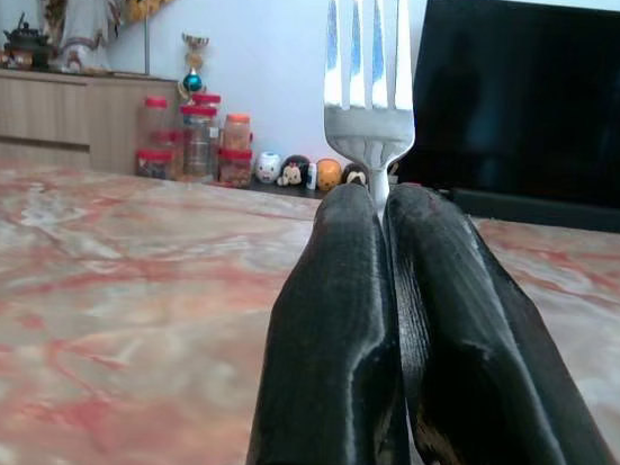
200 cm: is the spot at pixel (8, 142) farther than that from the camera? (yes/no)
No.

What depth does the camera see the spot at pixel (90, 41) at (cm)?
Approx. 142.5 cm.

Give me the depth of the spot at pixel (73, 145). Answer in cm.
Approx. 116.3 cm.

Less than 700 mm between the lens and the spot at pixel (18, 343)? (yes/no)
Yes.

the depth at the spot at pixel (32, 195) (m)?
Approx. 0.674 m.

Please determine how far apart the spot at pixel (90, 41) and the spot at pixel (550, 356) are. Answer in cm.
Approx. 167.1 cm.

